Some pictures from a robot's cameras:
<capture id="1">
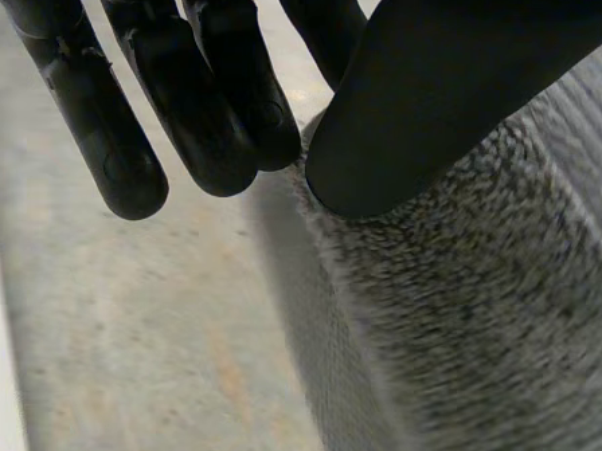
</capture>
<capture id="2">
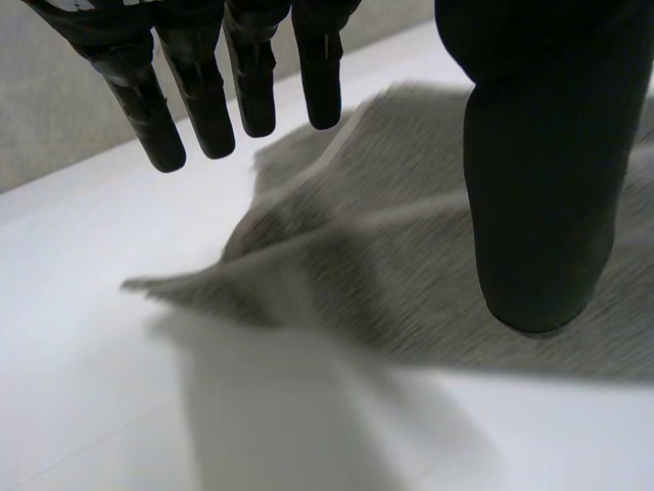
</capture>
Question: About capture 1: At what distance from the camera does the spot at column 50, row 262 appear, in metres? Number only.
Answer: 0.642

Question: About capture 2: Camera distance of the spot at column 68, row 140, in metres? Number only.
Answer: 0.590

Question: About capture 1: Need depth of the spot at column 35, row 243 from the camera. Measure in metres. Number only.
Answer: 0.655

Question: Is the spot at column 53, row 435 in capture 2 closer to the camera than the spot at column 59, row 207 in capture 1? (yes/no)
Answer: yes

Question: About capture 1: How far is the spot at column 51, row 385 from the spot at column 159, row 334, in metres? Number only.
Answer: 0.123

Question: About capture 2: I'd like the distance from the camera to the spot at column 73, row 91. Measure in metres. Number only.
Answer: 0.565

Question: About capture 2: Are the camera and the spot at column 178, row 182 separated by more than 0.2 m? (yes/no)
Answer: yes

